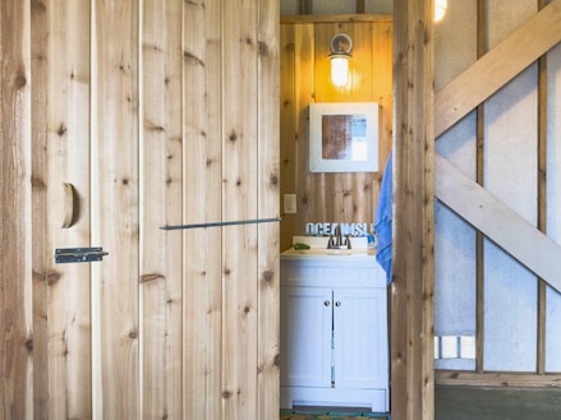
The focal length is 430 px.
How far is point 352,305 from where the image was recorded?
2.60 meters

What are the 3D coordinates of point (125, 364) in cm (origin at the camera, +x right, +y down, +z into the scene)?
(-51, 52, 154)

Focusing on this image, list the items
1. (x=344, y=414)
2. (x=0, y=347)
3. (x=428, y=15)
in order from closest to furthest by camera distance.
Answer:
(x=0, y=347) → (x=428, y=15) → (x=344, y=414)

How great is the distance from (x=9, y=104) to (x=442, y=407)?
279 centimetres

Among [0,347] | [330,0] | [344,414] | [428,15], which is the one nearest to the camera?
[0,347]

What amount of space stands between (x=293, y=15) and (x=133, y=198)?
2199mm

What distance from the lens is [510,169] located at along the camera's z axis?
2969 millimetres

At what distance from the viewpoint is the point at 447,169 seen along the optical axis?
9.46 ft

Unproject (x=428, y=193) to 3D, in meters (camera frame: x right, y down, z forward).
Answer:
(0.63, -0.07, 1.79)

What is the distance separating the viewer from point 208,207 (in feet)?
5.69

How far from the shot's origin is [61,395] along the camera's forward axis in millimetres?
1443

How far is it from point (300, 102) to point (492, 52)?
1.36 metres

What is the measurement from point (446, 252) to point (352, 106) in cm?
126

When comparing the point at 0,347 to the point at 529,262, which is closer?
the point at 0,347

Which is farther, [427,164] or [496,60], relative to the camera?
[496,60]

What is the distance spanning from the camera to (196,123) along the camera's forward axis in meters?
1.69

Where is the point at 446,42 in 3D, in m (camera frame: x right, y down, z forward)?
(1.20, -1.21, 3.01)

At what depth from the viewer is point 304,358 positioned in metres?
2.66

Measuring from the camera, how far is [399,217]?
74.3 inches

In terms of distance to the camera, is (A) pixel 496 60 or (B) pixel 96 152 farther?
(A) pixel 496 60

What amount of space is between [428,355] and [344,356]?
0.91 m

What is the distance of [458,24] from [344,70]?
3.03ft

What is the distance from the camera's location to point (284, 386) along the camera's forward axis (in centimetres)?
271
